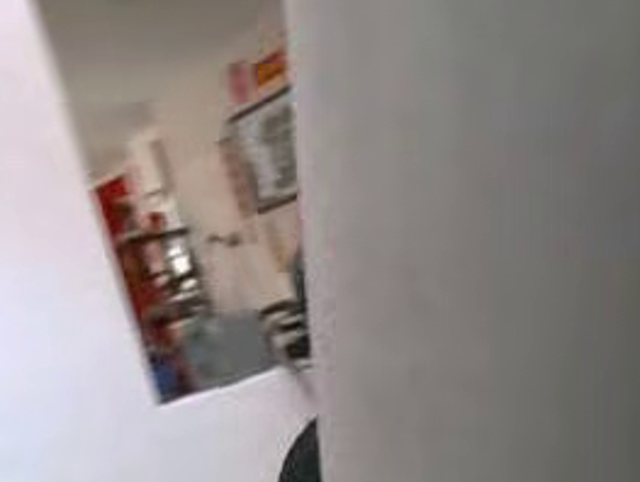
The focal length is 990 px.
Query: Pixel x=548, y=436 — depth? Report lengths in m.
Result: Around 0.051 m.
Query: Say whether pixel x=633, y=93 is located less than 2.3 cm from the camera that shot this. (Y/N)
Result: N.
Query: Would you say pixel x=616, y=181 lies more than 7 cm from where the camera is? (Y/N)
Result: N.
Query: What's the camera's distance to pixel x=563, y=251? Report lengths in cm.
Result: Close to 4.9 cm.
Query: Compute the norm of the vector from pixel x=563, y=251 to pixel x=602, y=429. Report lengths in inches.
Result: They're about 0.4 in apart.
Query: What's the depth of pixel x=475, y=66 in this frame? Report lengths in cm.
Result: Pixel x=475, y=66 sits about 5.0 cm away.
